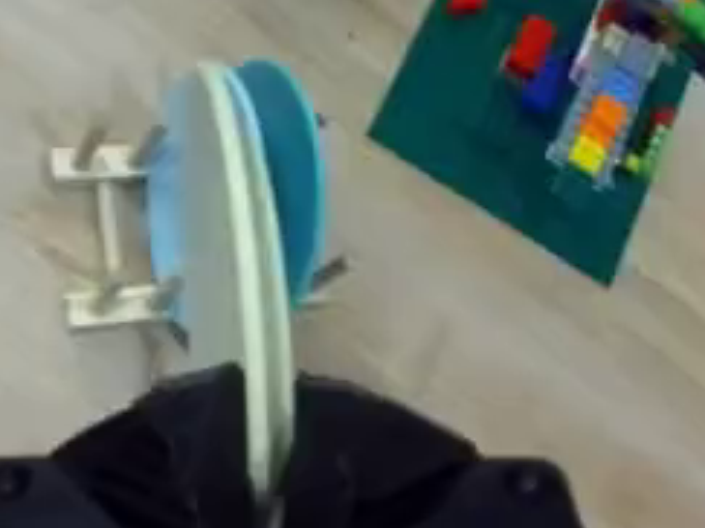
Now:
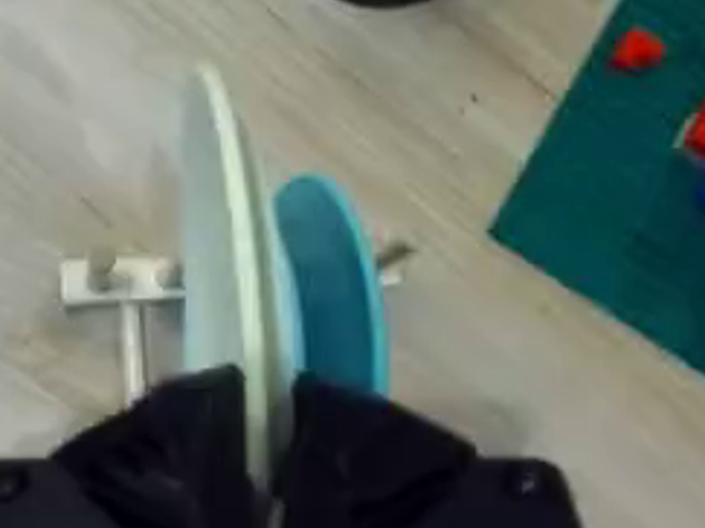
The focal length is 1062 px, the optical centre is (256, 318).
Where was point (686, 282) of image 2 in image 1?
[511, 169]
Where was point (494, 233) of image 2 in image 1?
[372, 135]
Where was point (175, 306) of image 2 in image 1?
[140, 186]
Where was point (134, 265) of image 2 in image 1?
[108, 152]
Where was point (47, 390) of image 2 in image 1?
[42, 255]
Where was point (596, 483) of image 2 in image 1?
[459, 319]
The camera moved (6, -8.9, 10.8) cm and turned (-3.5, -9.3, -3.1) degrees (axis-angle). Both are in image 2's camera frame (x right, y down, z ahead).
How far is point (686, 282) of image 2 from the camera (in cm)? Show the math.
Match in image 1: (511, 169)
Lens distortion: small
Corrected for the turn = (511, 169) rotated by (3.5, 9.3, 3.1) degrees = (717, 112)
Shift in y = 112 − 282 = -170 px
Pixels from centre = 112 − 318 = -206 px
Depth = (focal length × move down − pixels from centre × move ahead) ÷ shift = (1062 × (-8.9) − (-206) × 10.8) ÷ (-170) = (-9451.8 − (-2224.8)) ÷ (-170) = -7227 ÷ (-170) = 42.5 cm
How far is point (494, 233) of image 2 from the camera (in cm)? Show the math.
Match in image 1: (372, 135)
Lens distortion: small
Corrected for the turn = (372, 135) rotated by (3.5, 9.3, 3.1) degrees = (566, 72)
Shift in y = 72 − 233 = -161 px
Pixels from centre = 72 − 318 = -246 px
Depth = (focal length × move down − pixels from centre × move ahead) ÷ shift = (1062 × (-8.9) − (-246) × 10.8) ÷ (-161) = (-9451.8 − (-2656.8)) ÷ (-161) = -6795 ÷ (-161) = 42.2 cm
